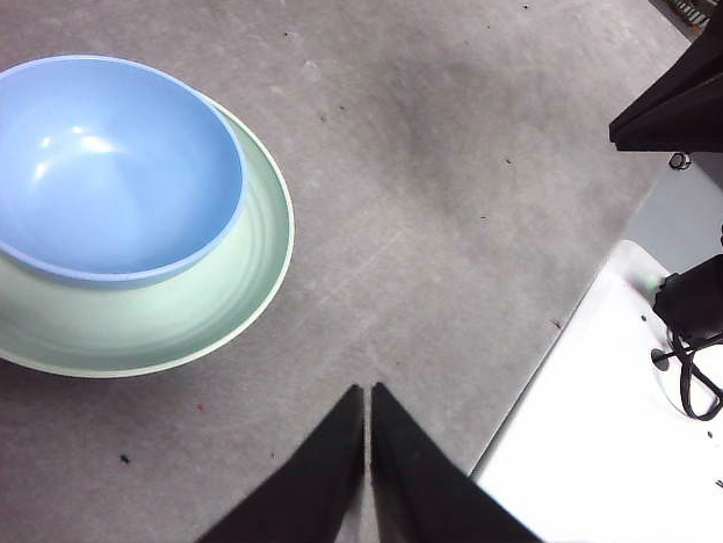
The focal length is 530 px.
i need the depth for the bowl seen at [106, 163]

approximately 29.3 centimetres

Does point [78, 223] or the white base plate seen at [615, 435] sit farther from the camera?

the white base plate seen at [615, 435]

What's the spatial distance between point [622, 342] and point [688, 388]?

approximately 6.9 centimetres

is point [688, 388] nearer to camera compared to point [69, 359]

no

Is the distance from the camera to point [464, 325] greater than the distance to point [216, 244]?

yes

Say whether point [547, 397] is located less than 77 centimetres from the camera that shot this.

yes

Tell me the distance from the camera to point [622, 342].

approximately 44.6 centimetres

